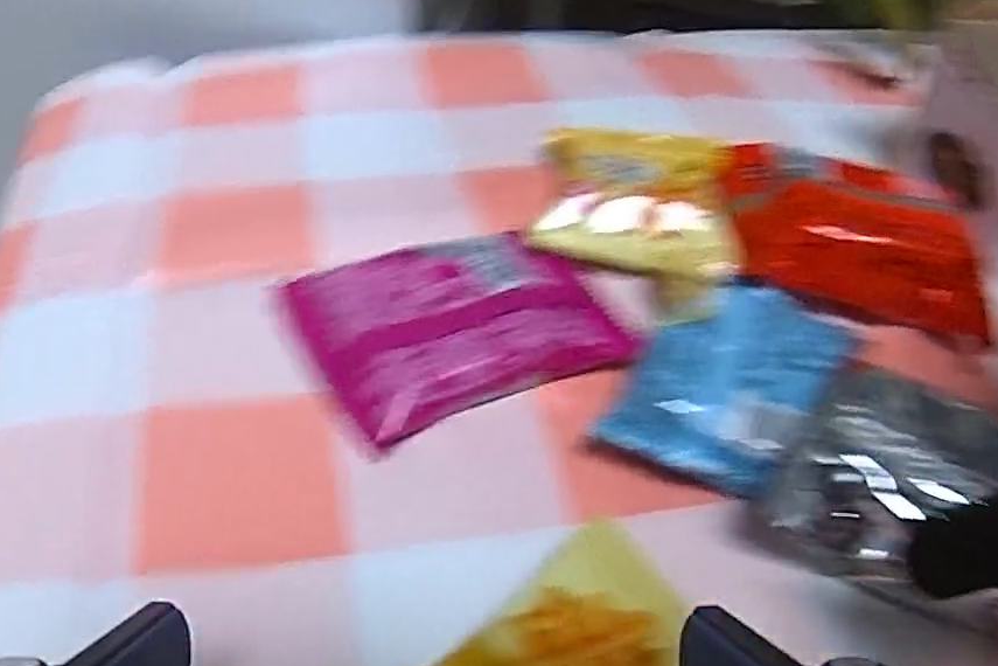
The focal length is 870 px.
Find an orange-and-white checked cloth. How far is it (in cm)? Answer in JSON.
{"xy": [151, 439], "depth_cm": 23.5}
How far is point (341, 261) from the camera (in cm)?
28.6
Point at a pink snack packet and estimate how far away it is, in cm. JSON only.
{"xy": [417, 334], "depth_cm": 24.4}
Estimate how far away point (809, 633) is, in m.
0.20
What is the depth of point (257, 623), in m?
0.20
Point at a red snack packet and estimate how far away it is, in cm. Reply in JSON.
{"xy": [864, 238], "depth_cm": 25.2}
